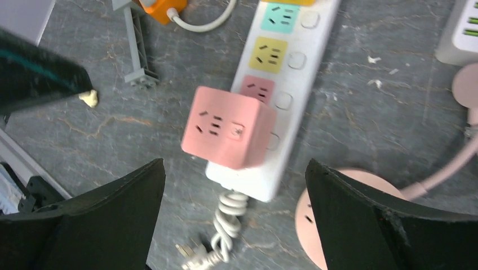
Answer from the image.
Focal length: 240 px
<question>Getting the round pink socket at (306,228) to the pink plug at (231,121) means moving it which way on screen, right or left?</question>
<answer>left</answer>
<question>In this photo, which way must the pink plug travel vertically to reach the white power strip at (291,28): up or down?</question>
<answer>up</answer>
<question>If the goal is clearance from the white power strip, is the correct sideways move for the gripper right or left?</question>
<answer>left</answer>
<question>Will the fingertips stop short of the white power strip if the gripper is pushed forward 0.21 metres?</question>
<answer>No</answer>
